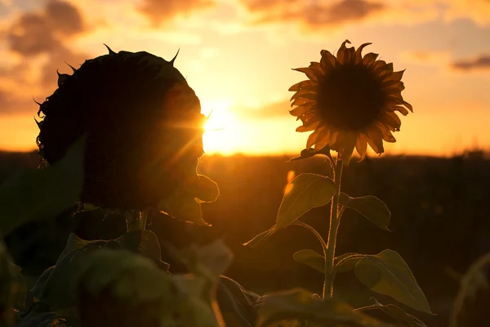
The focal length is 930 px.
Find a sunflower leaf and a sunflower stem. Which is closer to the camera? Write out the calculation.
Sunflower leaf: at (391, 279), depth ≈ 131.3 cm
Sunflower stem: at (332, 234), depth ≈ 147.3 cm
Compare the depths: 131.3 < 147.3
Closer: sunflower leaf
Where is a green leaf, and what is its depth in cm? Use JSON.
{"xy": [81, 254], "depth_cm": 116.9}
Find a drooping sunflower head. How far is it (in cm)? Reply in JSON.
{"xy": [126, 127], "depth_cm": 116.6}
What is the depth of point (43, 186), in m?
0.850
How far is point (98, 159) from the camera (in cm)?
116.9
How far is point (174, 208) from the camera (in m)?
1.267
